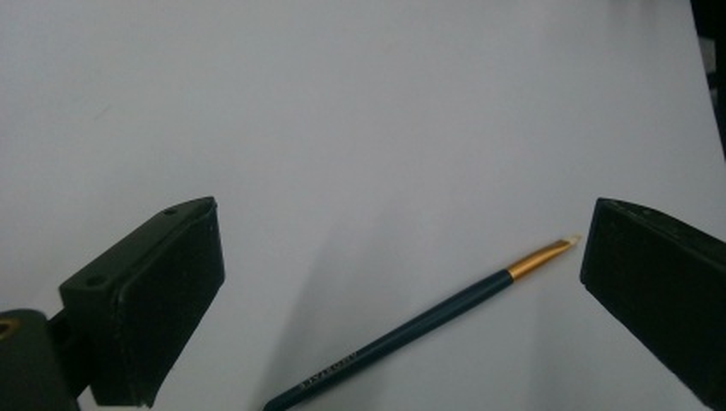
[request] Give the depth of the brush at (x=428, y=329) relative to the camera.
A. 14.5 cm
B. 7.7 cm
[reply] A
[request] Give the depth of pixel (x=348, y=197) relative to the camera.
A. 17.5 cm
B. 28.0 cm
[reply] A
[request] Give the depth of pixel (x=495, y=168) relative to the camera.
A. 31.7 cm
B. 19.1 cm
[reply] B
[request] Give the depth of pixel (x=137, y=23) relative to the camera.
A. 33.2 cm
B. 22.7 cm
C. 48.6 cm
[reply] B
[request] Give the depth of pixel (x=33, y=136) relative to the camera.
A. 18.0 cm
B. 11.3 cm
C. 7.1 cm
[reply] A
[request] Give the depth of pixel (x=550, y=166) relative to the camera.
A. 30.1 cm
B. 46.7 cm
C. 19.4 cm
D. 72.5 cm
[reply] C
